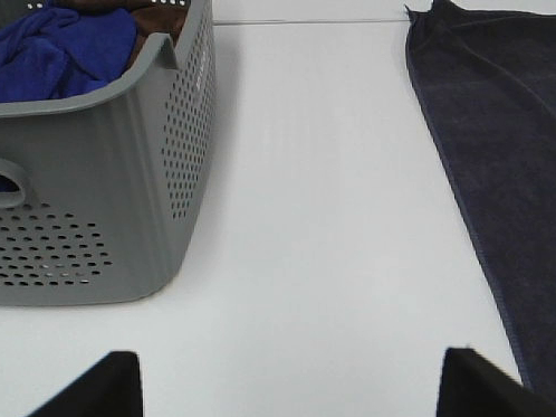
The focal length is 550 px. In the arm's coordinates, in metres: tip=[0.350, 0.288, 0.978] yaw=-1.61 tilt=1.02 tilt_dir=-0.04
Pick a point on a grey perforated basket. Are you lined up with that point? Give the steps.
Grey perforated basket: at (112, 202)
Where the gripper would land if lowered straight down: below the picture
Error right in the picture ≈ -0.104 m
Error up in the picture ≈ 0.174 m
Picture right, in the arm's axes = (cos(yaw), sin(yaw)) = (cos(-1.61), sin(-1.61)) = (-0.039, -0.999)
Picture up, in the arm's axes = (-sin(yaw), cos(yaw)) = (0.999, -0.039)
Move = error right × picture right + error up × picture up = -0.104 × (-0.039, -0.999) + 0.174 × (0.999, -0.039) = (0.178, 0.097) m
Target = tip + move = (0.350, 0.288) + (0.178, 0.097) = (0.528, 0.385) m
Distance to move = √(0.178² + 0.097²) = 0.203 m
Lined up (within 0.02 m)? 0.203 ≥ 0.02, so no
